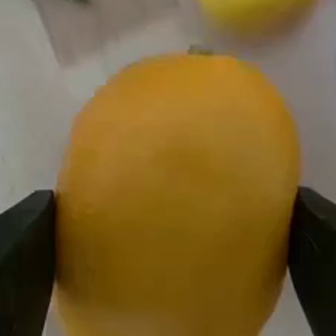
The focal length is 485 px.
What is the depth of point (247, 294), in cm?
9.4
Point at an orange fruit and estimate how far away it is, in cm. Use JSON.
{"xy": [180, 210], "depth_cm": 9.0}
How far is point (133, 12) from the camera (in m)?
0.16
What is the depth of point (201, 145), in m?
0.09
